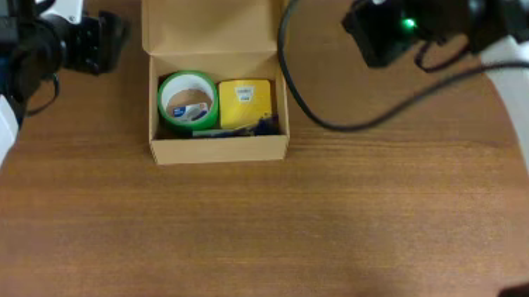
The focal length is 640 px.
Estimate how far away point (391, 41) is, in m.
0.62
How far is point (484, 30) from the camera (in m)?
0.46
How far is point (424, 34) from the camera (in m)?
0.58
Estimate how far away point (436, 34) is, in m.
0.57
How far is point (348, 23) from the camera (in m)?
0.69
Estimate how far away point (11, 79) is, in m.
0.55
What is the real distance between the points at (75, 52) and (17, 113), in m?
0.15
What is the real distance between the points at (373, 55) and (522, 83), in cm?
18.6
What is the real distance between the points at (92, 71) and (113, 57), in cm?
3.2
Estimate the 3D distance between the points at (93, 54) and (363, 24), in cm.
29.0
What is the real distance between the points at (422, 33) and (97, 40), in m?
0.34
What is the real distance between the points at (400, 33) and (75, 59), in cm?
34.4
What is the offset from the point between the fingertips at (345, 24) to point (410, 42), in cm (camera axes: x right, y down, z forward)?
4.8, 3.1, -8.5
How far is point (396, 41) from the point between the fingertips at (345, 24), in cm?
10.3
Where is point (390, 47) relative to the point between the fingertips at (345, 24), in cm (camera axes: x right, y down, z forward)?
2.7, 3.6, -9.5
